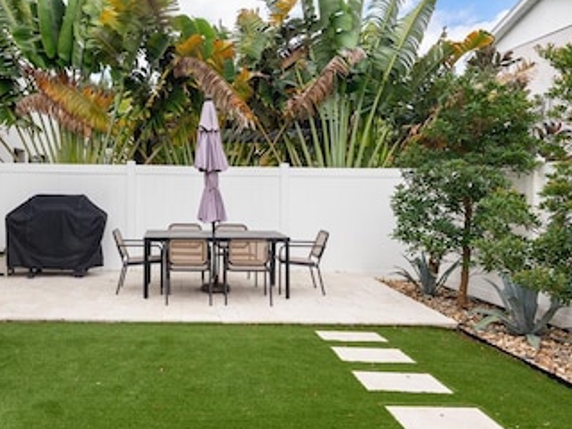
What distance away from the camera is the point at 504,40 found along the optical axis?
1834cm

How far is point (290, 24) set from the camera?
1154 cm

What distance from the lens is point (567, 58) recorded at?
520 centimetres

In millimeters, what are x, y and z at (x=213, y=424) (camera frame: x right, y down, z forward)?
(-488, 1380, 3486)

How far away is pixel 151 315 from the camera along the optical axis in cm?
619

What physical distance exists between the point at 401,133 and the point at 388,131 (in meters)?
0.68

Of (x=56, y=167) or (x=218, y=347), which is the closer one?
(x=218, y=347)

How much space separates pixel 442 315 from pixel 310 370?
2868 millimetres

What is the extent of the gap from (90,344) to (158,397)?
5.01 ft

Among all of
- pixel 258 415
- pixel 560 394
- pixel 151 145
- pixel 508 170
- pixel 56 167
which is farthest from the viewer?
pixel 151 145

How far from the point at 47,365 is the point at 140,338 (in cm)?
113

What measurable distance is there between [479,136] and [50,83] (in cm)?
688

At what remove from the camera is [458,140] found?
7195 millimetres

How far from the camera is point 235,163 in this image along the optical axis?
11.4 meters

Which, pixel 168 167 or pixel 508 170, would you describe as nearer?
pixel 508 170

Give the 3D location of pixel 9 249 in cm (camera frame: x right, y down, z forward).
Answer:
(-460, 58, 819)

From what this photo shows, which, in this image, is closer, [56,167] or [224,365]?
[224,365]

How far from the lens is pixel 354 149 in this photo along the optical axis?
11462 mm

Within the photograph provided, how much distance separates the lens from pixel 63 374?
4.16 metres

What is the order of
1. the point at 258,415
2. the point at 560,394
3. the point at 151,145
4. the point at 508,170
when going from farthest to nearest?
the point at 151,145, the point at 508,170, the point at 560,394, the point at 258,415

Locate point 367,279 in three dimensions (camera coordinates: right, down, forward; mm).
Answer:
(1291, 1101, 9517)

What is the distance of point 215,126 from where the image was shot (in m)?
7.25

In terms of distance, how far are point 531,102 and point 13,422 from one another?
20.8 feet
